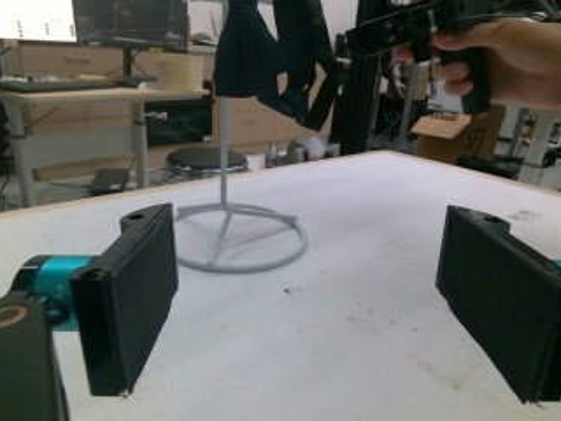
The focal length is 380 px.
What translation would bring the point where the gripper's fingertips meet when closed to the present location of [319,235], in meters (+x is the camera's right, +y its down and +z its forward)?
(0.031, 0.017, 0.256)

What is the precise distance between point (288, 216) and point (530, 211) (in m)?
0.322

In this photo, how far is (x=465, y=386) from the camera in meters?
0.205

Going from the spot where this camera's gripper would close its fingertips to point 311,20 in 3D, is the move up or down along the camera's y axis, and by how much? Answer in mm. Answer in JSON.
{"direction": "up", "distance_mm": 139}

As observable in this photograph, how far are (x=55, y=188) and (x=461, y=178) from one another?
7.553ft

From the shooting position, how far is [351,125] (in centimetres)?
166.4

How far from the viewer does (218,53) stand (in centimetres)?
23.9

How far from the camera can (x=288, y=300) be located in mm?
267

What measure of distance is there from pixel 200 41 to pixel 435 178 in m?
2.640

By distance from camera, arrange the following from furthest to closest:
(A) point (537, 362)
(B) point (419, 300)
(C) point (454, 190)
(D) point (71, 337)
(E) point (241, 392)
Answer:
(C) point (454, 190) → (B) point (419, 300) → (D) point (71, 337) → (E) point (241, 392) → (A) point (537, 362)

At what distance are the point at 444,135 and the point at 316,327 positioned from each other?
2.174 meters

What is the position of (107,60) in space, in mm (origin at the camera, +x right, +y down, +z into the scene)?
(-1069, -929, 2317)

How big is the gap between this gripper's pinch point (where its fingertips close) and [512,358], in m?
0.059

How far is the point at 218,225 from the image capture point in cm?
37.6

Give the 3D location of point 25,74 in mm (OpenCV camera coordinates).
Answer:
(-1428, -761, 2076)

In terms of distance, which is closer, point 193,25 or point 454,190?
point 454,190

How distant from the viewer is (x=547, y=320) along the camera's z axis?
67 millimetres

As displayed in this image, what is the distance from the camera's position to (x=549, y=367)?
0.068 m

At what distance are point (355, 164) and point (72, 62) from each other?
2.211 metres

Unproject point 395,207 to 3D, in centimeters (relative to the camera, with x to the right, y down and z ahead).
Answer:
(13.7, -0.3, 45.8)

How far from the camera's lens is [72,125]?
7.495 ft

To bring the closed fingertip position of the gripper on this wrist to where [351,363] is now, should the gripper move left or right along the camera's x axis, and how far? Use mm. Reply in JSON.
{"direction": "right", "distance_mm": 33}

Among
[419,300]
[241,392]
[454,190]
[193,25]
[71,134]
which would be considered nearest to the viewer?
[241,392]

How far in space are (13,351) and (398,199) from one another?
0.479 metres

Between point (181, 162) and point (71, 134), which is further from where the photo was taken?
point (71, 134)

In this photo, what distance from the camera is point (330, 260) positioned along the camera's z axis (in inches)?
12.82

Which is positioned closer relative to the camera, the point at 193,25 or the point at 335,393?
the point at 335,393
